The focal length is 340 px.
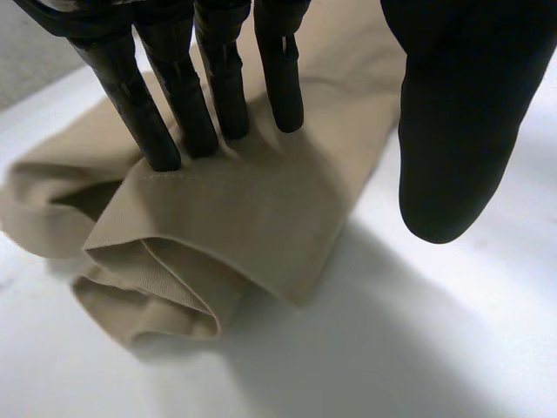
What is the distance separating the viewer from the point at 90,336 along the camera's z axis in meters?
0.186

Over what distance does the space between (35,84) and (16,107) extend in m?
0.059

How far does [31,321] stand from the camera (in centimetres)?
20.4

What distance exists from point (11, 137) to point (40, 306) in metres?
0.421

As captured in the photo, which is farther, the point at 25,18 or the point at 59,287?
the point at 25,18

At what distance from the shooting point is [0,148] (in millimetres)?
475

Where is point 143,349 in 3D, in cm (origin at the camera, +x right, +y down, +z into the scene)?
(-7.0, 7.1, 17.5)

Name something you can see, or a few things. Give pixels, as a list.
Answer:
- shorts [262, 217]

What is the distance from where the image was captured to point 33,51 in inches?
24.62

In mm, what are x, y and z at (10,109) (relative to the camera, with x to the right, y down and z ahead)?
(-504, -193, 636)

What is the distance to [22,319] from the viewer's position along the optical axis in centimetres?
20.9

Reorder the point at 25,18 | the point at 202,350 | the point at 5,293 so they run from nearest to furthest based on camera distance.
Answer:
1. the point at 202,350
2. the point at 5,293
3. the point at 25,18

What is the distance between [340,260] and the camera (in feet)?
0.602

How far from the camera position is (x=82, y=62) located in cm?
66.8

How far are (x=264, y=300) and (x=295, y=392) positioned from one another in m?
0.046

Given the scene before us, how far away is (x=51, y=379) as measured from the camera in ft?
0.575

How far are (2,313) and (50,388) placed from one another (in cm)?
8.1

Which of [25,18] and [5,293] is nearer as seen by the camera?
[5,293]
